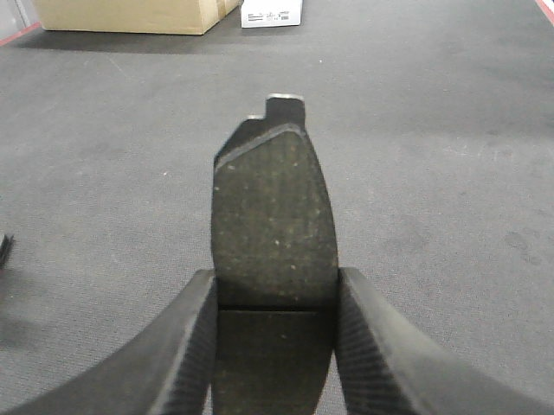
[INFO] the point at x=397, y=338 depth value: 8.4 centimetres.
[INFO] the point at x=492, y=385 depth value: 7.2 centimetres.
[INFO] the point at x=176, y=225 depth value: 49.2 centimetres.
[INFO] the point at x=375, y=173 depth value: 54.2 centimetres.
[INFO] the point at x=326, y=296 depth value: 12.0 centimetres.
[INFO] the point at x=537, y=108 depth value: 63.7 centimetres.
